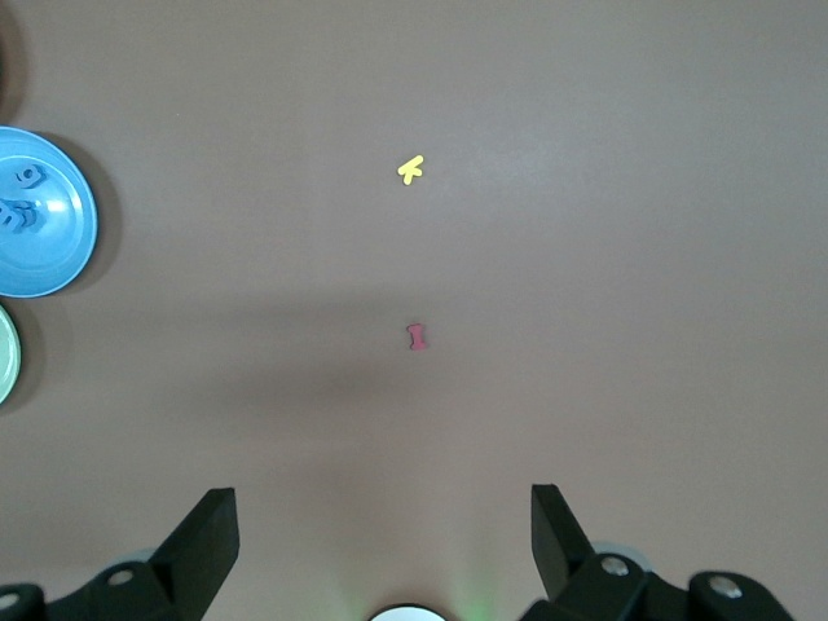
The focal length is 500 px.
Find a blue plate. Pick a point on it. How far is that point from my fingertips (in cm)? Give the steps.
Where the fingertips would meet: at (383, 494), depth ≈ 16.4 cm
Blue plate: at (47, 203), depth ≈ 60.3 cm
Ahead = object depth - fingertip depth = 60.3 - 16.4 = 43.9 cm
Right of the fingertips ≈ -43.9 cm
Down from the fingertips ≈ -19.2 cm
Straight-line distance = sqrt(ahead^2 + right^2 + down^2) = sqrt(43.9^2 + (-43.9)^2 + (-19.2)^2) = 65.0 cm
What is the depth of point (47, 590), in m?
0.708
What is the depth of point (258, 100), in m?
0.584
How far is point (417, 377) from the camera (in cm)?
64.5
